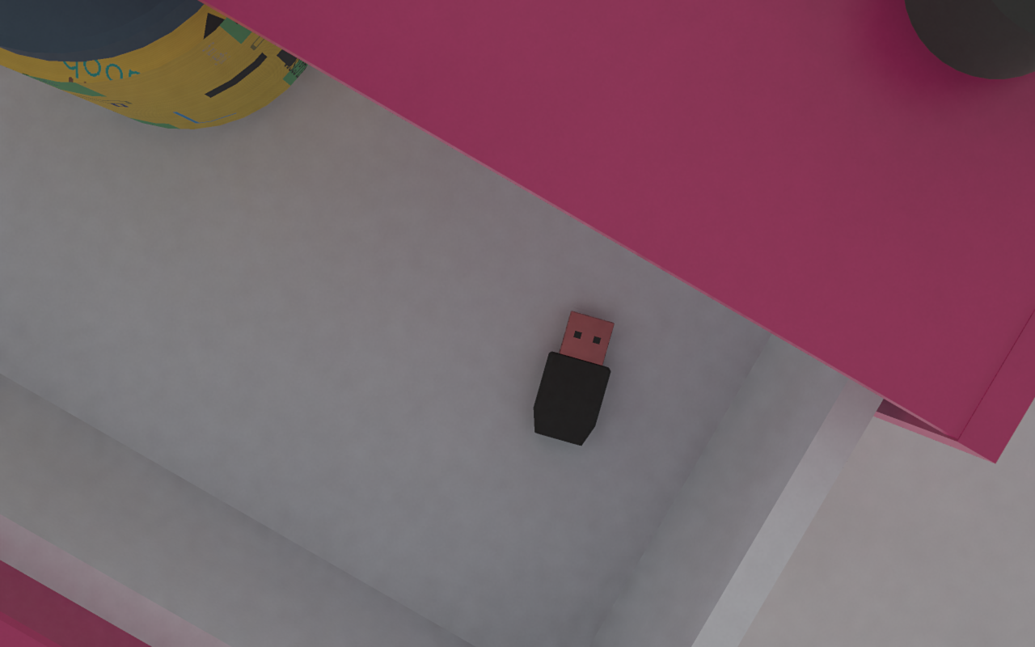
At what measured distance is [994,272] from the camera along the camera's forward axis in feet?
0.830

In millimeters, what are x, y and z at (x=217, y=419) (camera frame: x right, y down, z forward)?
(-81, 26, 392)

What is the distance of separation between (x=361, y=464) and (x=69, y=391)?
0.266ft

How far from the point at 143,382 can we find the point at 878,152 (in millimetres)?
220

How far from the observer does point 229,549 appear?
1.158 ft

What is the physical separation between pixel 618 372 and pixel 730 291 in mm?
140

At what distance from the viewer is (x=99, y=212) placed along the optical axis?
0.390 metres

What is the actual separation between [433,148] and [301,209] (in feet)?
0.129

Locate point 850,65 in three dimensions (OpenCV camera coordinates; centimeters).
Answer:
(5.8, -4.5, 25.2)

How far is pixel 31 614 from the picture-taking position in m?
0.272

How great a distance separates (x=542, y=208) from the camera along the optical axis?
0.390 m

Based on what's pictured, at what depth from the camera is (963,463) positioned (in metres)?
0.827

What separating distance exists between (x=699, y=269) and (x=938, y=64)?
2.15 inches

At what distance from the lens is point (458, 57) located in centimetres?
25.2

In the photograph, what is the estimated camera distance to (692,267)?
253mm

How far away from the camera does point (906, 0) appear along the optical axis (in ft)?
0.821

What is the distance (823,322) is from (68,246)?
223 millimetres

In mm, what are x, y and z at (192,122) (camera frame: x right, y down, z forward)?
(-83, -51, 370)
